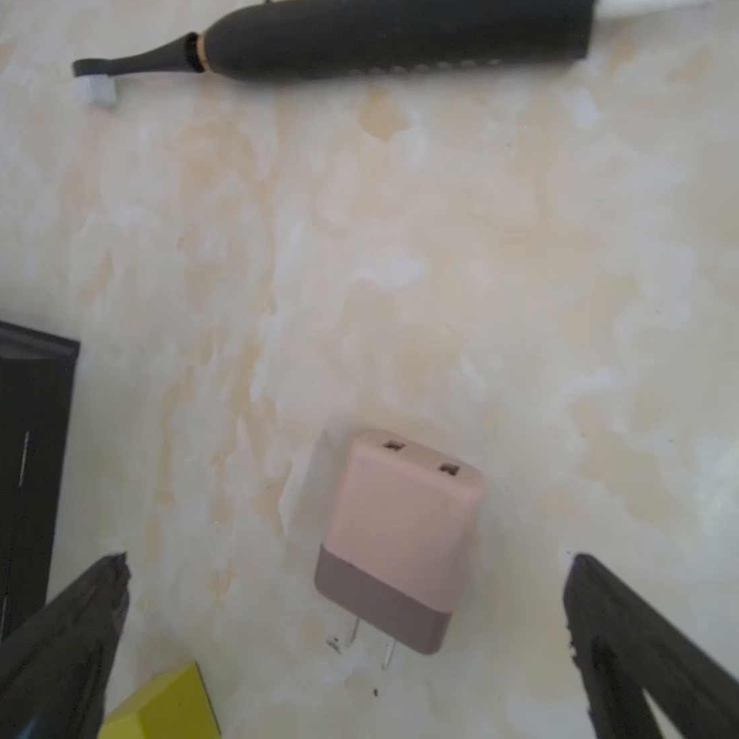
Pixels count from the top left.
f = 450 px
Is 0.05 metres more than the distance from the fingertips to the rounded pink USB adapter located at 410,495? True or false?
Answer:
True.
